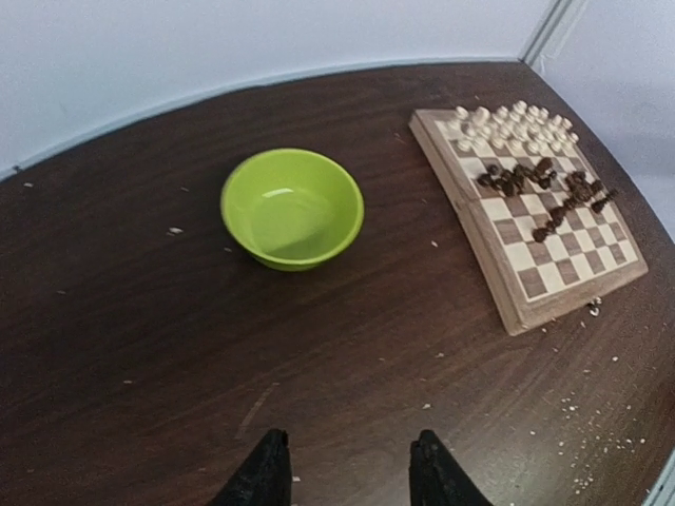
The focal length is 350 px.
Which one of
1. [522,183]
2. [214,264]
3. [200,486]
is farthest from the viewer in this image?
[522,183]

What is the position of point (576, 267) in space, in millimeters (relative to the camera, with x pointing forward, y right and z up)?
(349, 262, -5)

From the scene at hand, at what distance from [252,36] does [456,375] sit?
17.44 inches

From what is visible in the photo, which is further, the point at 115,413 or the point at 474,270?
the point at 474,270

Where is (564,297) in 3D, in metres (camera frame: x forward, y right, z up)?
(0.326, 0.229, -0.037)

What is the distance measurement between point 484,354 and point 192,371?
0.255 m

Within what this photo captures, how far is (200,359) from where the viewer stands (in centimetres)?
25.8

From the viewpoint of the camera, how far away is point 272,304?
11.47 inches

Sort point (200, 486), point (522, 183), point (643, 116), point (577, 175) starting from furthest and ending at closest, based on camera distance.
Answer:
point (643, 116) → point (577, 175) → point (522, 183) → point (200, 486)

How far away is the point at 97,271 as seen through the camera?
26.8 centimetres

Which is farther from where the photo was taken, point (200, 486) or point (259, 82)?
point (259, 82)

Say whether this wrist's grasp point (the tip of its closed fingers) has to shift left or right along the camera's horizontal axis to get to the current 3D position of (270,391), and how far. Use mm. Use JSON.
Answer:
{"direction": "left", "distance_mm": 60}

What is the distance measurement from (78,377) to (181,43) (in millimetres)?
365

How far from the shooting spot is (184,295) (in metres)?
0.278

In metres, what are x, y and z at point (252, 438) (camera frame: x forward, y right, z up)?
(0.240, -0.071, -0.132)

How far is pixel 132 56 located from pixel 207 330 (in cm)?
31.6

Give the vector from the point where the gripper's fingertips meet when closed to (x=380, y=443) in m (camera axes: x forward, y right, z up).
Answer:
(0.163, 0.025, -0.090)

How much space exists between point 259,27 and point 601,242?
20.10 inches

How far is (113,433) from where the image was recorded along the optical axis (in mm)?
215

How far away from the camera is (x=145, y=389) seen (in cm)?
23.7

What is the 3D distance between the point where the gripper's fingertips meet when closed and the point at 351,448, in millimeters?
182

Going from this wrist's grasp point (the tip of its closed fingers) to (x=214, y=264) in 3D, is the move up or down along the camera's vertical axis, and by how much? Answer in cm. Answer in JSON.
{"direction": "up", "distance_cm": 5.2}

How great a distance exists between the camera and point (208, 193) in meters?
0.327

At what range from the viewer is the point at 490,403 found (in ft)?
0.944

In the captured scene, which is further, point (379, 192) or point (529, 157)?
point (529, 157)

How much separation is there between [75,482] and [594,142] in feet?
2.868

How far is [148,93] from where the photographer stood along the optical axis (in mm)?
356
